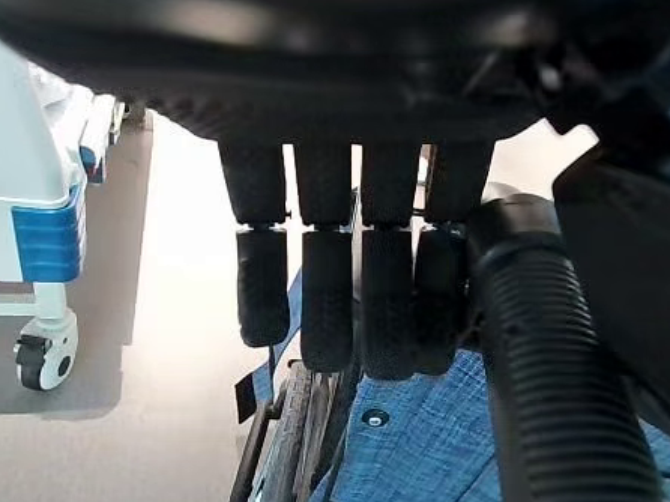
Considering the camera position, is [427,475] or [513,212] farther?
[427,475]

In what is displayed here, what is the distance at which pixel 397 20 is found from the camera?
0.051 m

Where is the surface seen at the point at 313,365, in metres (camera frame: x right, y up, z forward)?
(-0.005, -0.029, 0.112)

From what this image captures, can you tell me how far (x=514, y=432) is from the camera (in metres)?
0.055

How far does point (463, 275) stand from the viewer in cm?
9.6

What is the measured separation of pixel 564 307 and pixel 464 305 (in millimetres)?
31

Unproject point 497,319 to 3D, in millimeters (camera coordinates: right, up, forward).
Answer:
(24, -10, 66)

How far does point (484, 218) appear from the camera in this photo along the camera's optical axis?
0.282ft

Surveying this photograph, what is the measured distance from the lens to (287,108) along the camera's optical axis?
0.069 metres

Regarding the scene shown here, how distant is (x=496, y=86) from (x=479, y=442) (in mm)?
209

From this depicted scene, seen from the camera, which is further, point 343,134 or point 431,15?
point 343,134

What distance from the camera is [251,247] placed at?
0.375 ft

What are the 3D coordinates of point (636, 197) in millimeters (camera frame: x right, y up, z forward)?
(32, 6, 47)

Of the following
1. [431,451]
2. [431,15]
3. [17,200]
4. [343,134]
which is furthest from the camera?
[17,200]

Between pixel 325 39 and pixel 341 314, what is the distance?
6.6 centimetres

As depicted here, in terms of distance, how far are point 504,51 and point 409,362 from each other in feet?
0.226

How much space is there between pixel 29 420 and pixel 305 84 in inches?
26.08

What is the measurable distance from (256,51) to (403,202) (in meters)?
0.049

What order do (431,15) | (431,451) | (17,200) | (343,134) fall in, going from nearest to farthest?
1. (431,15)
2. (343,134)
3. (431,451)
4. (17,200)

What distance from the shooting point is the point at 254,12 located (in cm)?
5.4

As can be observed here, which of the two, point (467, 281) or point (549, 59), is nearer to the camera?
point (549, 59)

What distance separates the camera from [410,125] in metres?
0.066

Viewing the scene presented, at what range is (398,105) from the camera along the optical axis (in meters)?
0.062
